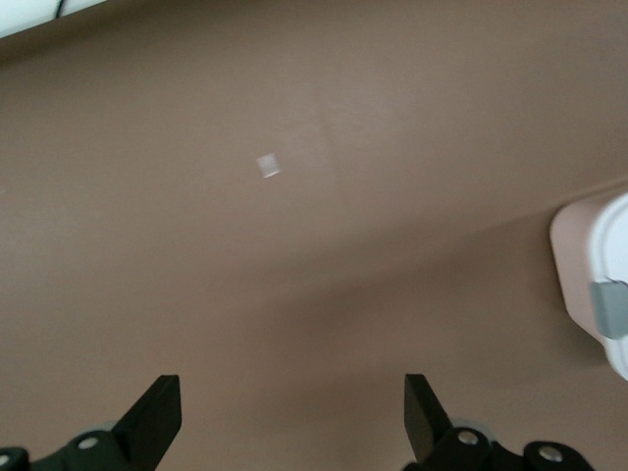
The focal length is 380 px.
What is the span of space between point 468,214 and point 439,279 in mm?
103

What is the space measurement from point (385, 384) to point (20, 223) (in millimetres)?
620

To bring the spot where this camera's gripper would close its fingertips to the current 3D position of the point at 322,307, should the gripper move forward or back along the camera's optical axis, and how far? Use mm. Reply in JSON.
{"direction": "forward", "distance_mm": 419}

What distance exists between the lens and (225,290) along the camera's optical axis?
58.4 cm

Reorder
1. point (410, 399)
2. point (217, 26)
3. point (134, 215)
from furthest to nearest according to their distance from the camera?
point (134, 215) > point (217, 26) > point (410, 399)

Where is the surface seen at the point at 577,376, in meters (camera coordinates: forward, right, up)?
(0.569, 0.393, -0.206)

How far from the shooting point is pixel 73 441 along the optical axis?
0.108 m

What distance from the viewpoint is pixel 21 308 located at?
0.608m

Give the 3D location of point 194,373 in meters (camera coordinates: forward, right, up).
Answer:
(0.613, -0.198, -0.216)

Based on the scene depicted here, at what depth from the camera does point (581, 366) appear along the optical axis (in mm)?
568

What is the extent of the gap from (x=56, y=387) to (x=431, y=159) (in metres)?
0.700

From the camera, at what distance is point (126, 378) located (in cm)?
62.2

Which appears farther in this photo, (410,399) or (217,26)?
(217,26)

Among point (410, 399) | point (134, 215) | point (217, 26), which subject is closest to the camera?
point (410, 399)

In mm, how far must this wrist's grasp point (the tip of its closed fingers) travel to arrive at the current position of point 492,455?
87

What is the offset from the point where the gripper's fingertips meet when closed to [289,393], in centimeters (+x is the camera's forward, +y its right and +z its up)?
(44.5, -3.3, -18.6)

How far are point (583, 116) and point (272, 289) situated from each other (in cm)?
50.1

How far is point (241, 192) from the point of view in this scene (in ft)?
1.824

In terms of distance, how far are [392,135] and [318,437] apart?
48.5 cm

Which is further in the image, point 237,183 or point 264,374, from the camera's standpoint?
point 264,374

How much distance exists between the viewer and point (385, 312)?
58.0 centimetres

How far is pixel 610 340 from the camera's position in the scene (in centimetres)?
46.7

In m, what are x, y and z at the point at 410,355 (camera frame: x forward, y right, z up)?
(0.588, 0.145, -0.180)

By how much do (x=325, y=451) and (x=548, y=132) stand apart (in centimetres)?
58.9

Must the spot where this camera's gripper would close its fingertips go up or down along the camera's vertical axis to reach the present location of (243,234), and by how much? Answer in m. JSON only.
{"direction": "up", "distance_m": 0.071}

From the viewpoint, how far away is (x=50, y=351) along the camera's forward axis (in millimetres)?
618
